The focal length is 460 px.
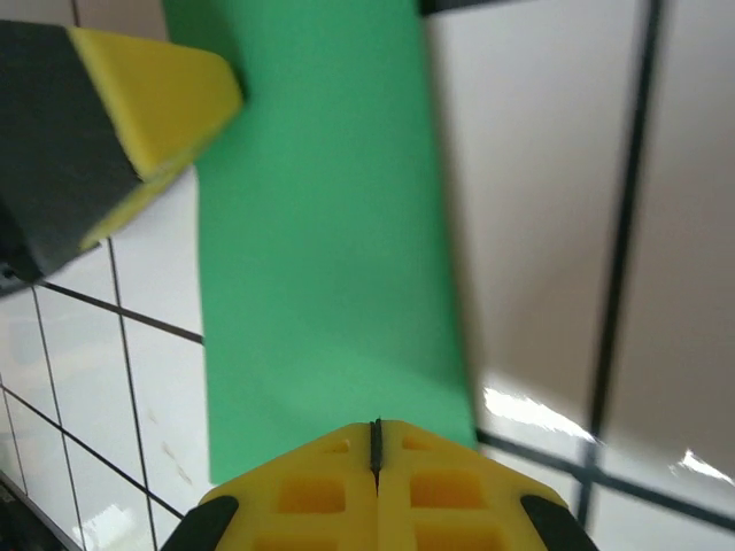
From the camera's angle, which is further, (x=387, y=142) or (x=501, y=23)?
(x=387, y=142)

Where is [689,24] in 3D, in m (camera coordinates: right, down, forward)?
(0.054, -0.043, 0.075)

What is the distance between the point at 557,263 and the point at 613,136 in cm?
2.7

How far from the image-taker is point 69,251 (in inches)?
4.53

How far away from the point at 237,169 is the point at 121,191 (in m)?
0.040

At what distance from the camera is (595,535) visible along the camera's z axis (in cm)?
10.3

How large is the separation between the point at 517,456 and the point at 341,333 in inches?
2.25

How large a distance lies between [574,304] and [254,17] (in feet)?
0.373

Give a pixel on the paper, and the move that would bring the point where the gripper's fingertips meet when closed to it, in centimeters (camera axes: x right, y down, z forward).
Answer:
[322,253], offset (-1.5, -4.2, 3.8)

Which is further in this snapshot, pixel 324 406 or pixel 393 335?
pixel 324 406

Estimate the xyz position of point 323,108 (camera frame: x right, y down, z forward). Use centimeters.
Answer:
(-1.2, -4.6, 12.0)

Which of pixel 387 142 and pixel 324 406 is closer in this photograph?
pixel 387 142

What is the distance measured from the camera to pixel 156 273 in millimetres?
185

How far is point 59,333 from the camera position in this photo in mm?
258

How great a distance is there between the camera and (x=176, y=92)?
0.115 metres

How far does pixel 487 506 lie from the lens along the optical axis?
0.061 meters

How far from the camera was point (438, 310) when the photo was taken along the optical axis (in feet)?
0.373

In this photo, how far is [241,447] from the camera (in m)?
0.177
